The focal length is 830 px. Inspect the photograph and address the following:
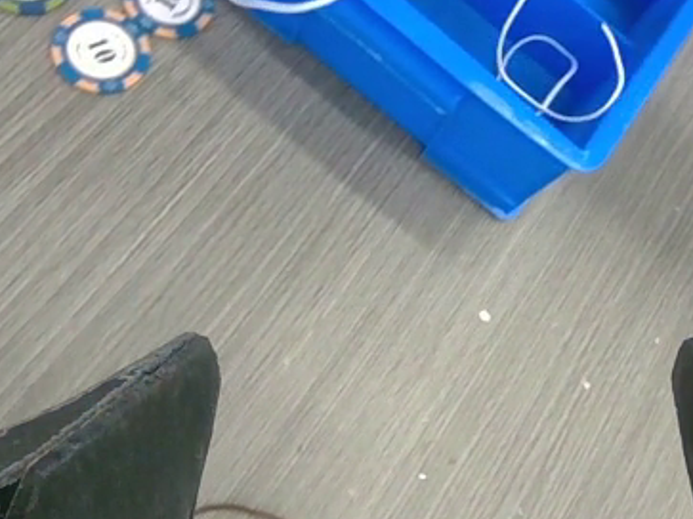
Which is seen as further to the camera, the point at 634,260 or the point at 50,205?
the point at 634,260

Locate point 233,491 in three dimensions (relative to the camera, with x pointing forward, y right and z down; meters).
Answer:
(0.347, -0.044, 0.094)

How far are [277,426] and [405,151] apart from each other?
144 millimetres

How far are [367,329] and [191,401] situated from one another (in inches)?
9.50

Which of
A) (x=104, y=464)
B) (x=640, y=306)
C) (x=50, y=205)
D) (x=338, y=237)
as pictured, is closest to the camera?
(x=104, y=464)

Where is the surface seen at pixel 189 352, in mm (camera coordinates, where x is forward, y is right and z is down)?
(140, -25, 15)

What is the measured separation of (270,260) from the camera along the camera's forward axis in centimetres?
37.5

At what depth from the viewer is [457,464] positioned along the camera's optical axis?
371 mm

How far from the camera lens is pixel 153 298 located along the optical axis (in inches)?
14.16

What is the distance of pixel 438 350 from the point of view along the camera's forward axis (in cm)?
38.2

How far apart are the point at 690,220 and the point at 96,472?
1.315 feet

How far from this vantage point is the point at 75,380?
0.345 metres

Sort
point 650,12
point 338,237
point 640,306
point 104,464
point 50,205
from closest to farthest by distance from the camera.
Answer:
point 104,464
point 50,205
point 338,237
point 640,306
point 650,12

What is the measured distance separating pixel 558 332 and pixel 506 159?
0.097m

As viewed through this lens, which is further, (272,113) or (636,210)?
(636,210)

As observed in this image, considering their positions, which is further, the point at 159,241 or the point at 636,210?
the point at 636,210

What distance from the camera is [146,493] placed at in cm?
11.9

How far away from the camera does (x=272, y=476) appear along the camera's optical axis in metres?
0.352

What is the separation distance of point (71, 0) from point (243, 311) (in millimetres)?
158

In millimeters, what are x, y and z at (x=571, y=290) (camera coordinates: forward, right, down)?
(407, 114, 16)

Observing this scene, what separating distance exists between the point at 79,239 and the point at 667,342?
285mm

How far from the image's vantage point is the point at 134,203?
368 millimetres

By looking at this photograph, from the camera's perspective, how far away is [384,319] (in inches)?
14.97
